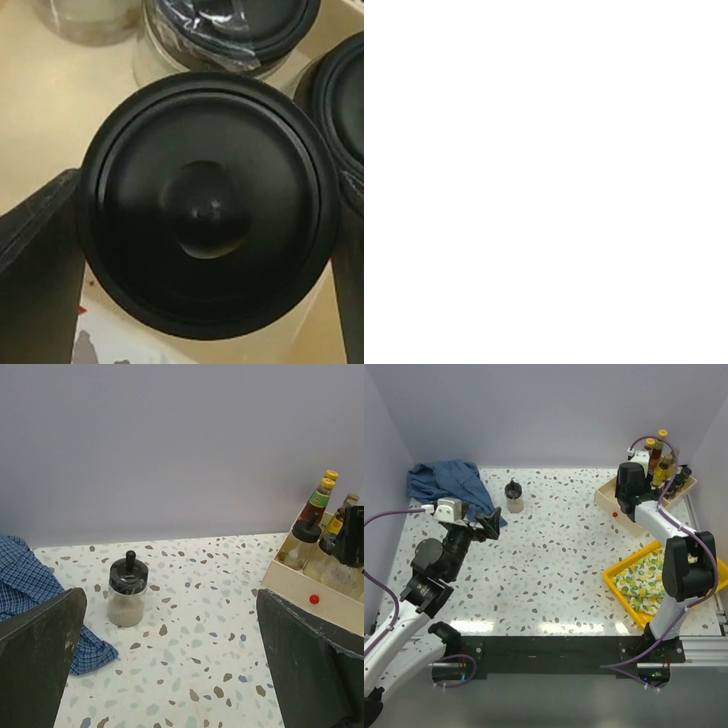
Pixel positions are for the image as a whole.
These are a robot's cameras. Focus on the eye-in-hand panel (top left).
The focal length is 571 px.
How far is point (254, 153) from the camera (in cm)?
13.1
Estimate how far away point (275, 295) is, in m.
0.129
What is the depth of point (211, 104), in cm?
13.2
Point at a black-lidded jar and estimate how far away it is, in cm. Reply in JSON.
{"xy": [205, 197], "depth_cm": 12.2}
